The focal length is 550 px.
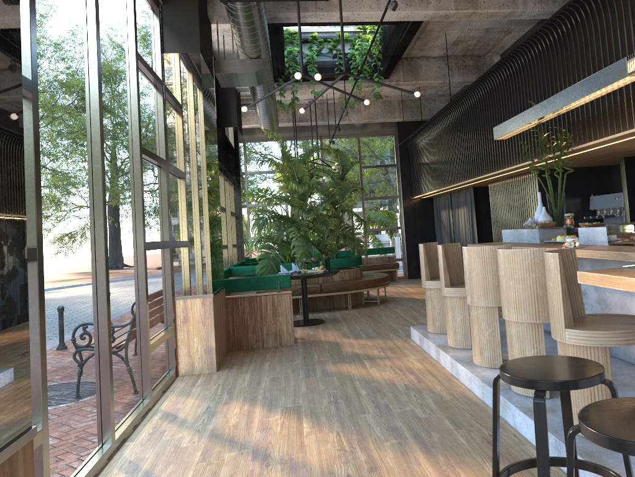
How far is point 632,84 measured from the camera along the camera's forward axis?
468cm

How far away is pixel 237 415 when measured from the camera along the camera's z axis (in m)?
4.34

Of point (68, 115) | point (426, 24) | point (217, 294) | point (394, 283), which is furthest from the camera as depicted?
point (394, 283)

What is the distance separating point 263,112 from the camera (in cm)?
973

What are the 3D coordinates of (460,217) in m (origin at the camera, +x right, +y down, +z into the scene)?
(3.07, -0.44, 11.66)

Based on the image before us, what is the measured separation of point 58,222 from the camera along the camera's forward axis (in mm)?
3201

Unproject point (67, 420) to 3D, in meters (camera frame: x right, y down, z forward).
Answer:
(-1.35, 0.98, 3.24)

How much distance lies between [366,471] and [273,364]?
2.86 metres

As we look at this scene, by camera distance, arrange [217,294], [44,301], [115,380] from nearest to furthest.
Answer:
[44,301]
[115,380]
[217,294]

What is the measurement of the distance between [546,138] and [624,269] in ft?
14.8

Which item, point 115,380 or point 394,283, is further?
point 394,283

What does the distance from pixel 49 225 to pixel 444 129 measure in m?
8.83

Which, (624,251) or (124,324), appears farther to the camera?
(124,324)

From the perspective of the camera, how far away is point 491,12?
6.70 metres

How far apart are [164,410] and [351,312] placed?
15.7ft

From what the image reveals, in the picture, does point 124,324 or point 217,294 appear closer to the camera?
point 124,324

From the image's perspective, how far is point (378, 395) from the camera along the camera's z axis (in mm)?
4461

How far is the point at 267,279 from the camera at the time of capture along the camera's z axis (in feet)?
22.4

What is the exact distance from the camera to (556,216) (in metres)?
5.77

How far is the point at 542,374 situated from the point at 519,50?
576 cm

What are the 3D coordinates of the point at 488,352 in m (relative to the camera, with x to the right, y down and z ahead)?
(1.37, 0.91, 4.39)

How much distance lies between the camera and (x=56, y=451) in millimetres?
3097

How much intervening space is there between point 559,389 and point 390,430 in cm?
183
